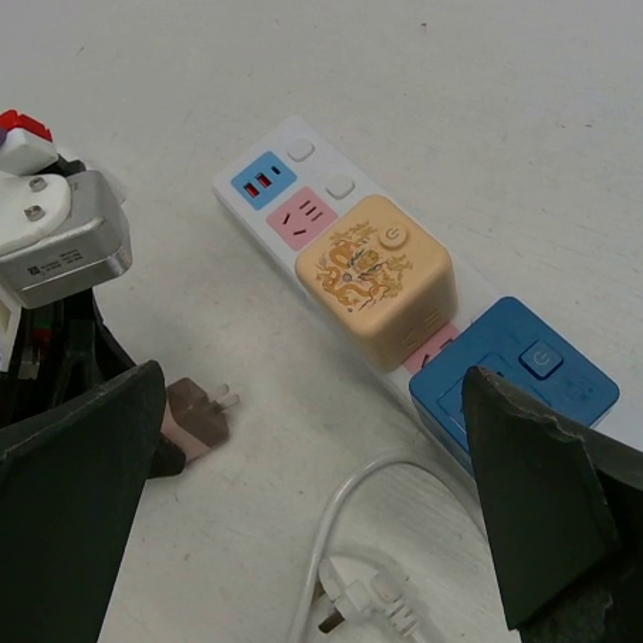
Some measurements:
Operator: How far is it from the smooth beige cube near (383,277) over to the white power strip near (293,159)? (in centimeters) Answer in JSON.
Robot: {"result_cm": 15.0}
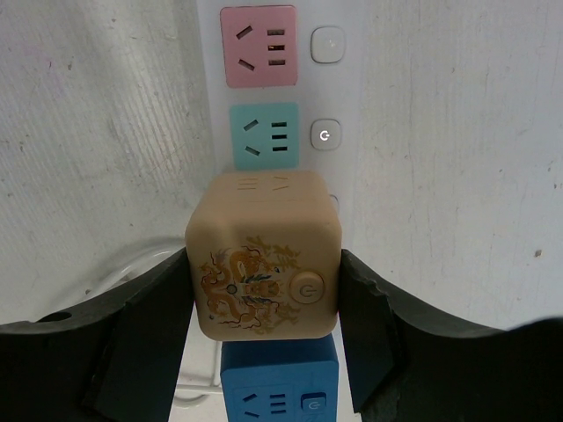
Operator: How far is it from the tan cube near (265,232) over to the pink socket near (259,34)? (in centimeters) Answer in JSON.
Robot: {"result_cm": 9.4}
